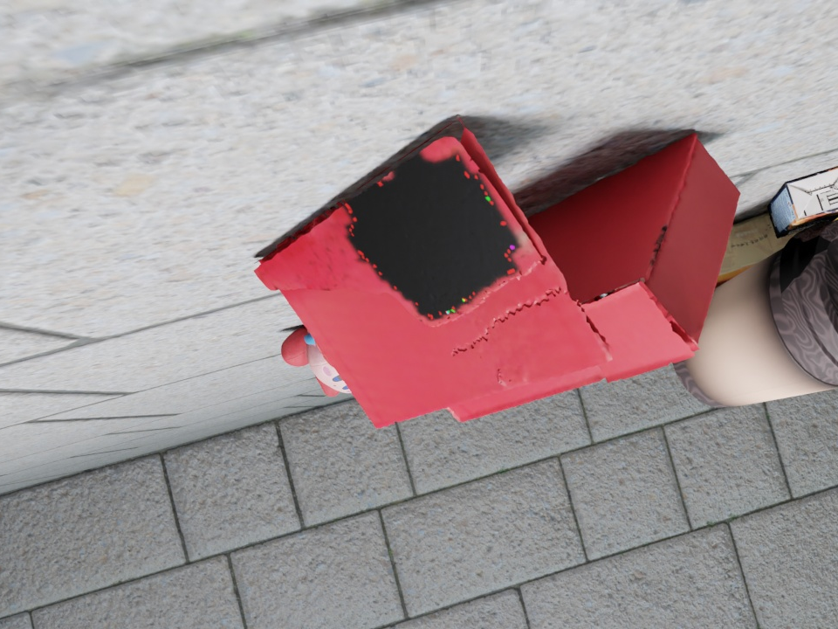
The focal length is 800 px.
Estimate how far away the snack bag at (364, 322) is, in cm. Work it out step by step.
Opposite edges: (297, 337), (435, 337)
Actual size ≈ 11.4 cm
Apparent size = 435 - 297 = 138 px
Depth = focal length · actual size / apparent size = 800 · 11.4 / 138 = 66.1 cm
